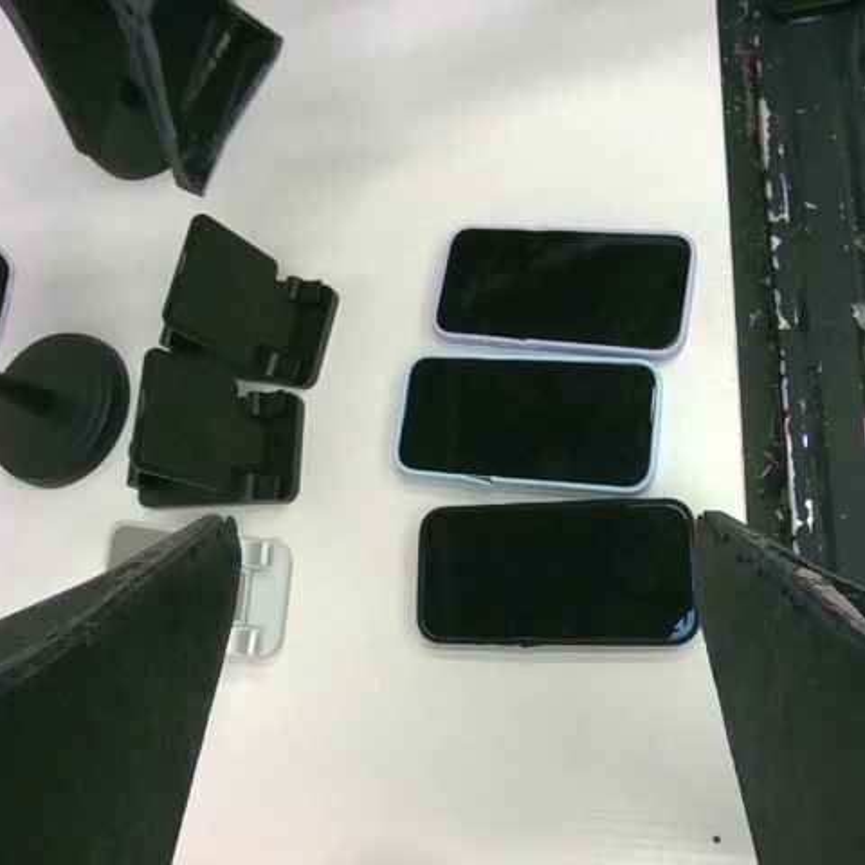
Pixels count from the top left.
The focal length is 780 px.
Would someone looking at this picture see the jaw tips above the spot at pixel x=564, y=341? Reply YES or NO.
NO.

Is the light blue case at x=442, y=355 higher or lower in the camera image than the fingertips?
The light blue case at x=442, y=355 is higher in the camera image.

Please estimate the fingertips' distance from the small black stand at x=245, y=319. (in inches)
My estimate: 14.0 inches.

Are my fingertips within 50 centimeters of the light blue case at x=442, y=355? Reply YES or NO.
YES

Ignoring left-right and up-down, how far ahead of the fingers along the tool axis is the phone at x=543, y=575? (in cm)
Roughly 12.6 centimeters ahead of the tips.

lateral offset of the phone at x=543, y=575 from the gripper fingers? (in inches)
Just about 1.6 inches to the right.

